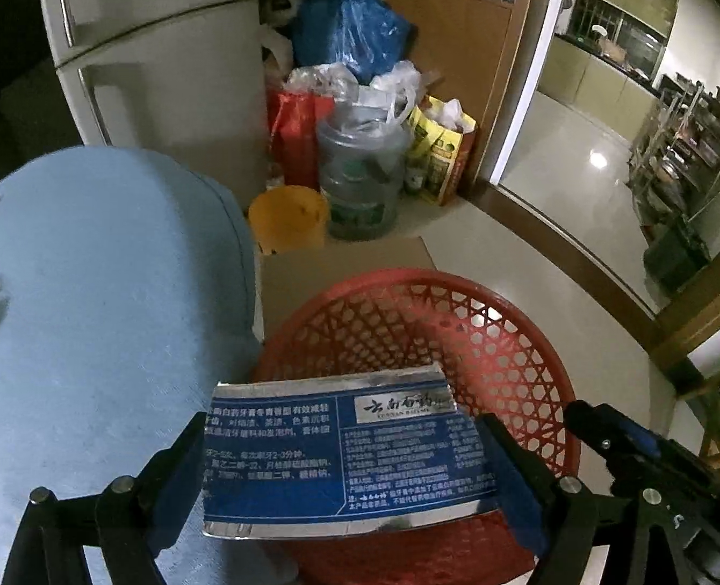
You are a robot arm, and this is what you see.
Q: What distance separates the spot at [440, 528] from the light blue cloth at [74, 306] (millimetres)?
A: 325 millimeters
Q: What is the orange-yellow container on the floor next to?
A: It is next to a large clear plastic water bottle or bucket.
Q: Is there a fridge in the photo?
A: Yes, partly in view.
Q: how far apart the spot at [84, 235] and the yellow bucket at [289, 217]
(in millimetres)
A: 674 millimeters
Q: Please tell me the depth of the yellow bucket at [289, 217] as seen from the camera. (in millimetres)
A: 854 millimeters
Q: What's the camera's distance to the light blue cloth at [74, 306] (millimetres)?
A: 161 millimeters
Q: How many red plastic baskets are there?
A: There is one red plastic basket.
